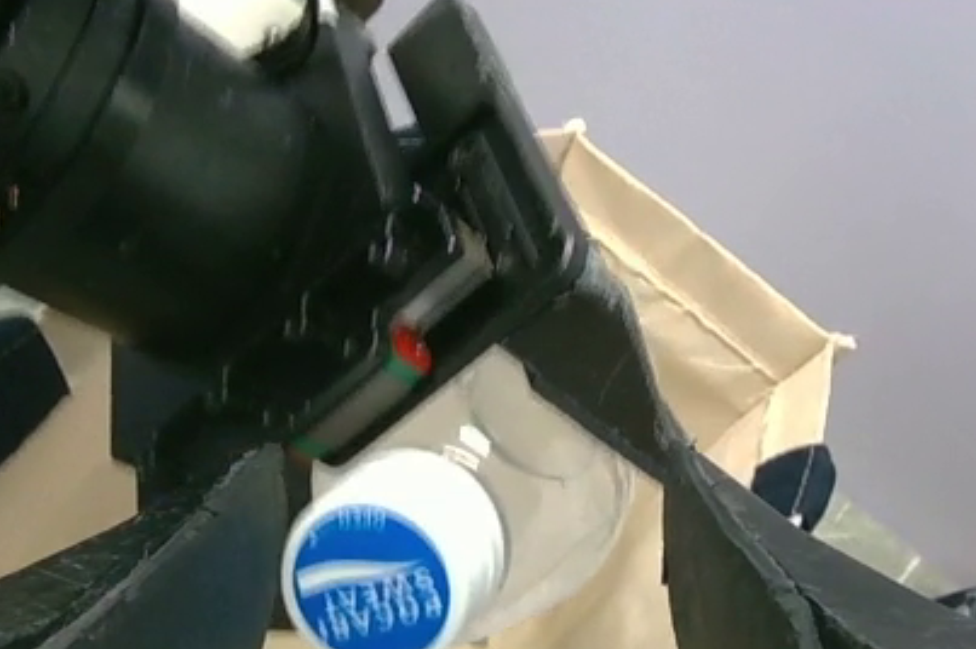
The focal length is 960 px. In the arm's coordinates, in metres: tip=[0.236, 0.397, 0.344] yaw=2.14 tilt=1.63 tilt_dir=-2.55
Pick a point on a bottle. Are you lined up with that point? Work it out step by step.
Bottle: pixel (480, 512)
Spot straight below the gripper: (469, 469)
Gap right in the picture ≈ 0.001 m
Gap up in the picture ≈ -0.008 m
Picture right, in the arm's axes = (cos(yaw), sin(yaw)) = (cos(2.14), sin(2.14)) = (-0.539, 0.842)
Picture up, in the arm's axes = (-sin(yaw), cos(yaw)) = (-0.842, -0.539)
Move = gap right * picture right + gap up * picture up = 0.001 * (-0.539, 0.842) + (-0.008) * (-0.842, -0.539) = (0.006, 0.005) m
Target = tip + move = (0.236, 0.397) + (0.006, 0.005) = (0.242, 0.402) m
Length of the move = sqrt(0.006^2 + 0.005^2) = 0.008 m
Lined up (within 0.02 m)? 0.008 < 0.02, so yes
